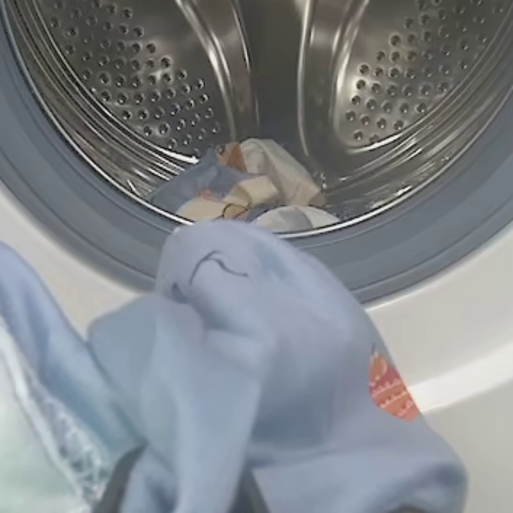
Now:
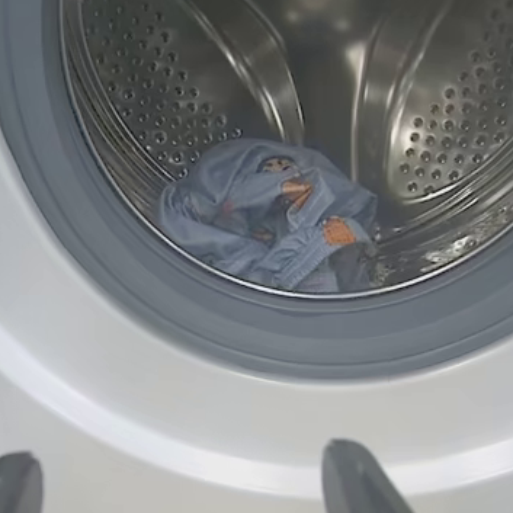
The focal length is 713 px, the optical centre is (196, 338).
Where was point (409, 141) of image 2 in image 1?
[355, 89]
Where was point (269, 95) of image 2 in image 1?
[215, 37]
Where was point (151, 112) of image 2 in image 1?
[96, 52]
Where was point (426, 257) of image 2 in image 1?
[370, 206]
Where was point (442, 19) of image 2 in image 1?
out of view
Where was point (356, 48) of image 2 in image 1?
out of view
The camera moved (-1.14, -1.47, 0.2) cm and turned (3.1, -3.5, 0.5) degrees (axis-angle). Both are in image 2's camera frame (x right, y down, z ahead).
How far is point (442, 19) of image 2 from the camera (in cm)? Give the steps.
Match in image 1: out of view, so can't triangulate
Depth by eye ≈ 56.5 cm
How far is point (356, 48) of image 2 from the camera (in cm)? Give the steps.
Match in image 1: out of view, so can't triangulate
Depth by eye ≈ 61.4 cm
